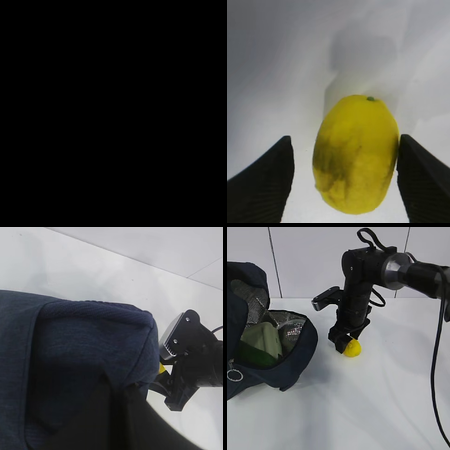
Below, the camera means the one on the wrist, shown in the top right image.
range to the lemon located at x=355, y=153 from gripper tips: 18 mm.
